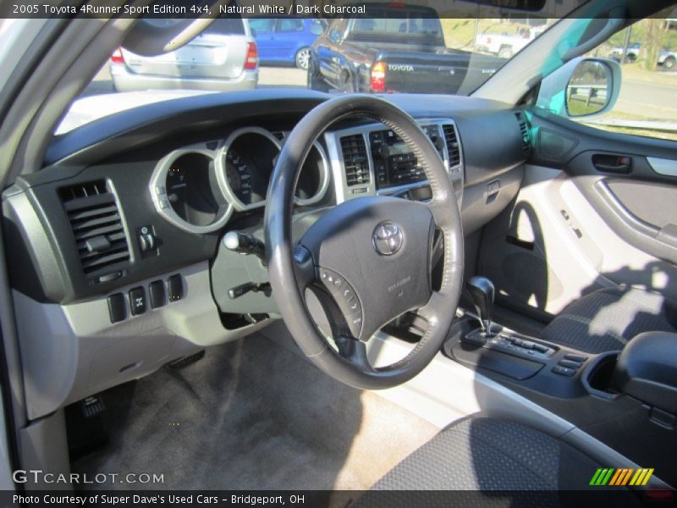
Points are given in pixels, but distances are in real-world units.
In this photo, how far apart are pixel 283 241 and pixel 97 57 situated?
525 millimetres

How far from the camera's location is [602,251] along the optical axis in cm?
271

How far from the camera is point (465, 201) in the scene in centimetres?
256

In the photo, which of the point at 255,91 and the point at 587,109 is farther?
the point at 587,109

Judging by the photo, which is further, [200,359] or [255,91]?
[200,359]

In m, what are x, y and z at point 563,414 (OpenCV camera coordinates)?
(0.62, 0.44, 1.54)

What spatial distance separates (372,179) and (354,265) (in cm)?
76

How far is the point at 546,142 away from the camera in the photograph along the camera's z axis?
2.88 m

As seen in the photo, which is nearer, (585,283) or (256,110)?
(256,110)

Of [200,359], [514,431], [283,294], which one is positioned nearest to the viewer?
[283,294]

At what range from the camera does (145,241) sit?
146cm

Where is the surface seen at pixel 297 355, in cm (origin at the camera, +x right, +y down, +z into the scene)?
(-18, 43, 241)

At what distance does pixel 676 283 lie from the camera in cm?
245

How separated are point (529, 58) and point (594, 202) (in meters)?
0.77

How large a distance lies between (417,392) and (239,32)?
9.73 ft

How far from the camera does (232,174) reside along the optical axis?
1672 mm

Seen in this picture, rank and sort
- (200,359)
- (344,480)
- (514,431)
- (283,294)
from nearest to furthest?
(283,294) → (514,431) → (344,480) → (200,359)

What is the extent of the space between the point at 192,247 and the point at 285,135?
1.58ft

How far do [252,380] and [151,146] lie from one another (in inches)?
50.0

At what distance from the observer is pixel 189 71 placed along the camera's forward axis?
2934 millimetres

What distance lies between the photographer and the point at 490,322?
76.2 inches

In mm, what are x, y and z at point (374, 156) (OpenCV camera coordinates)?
(129, -350, 2006)

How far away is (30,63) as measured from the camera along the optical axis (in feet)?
3.48
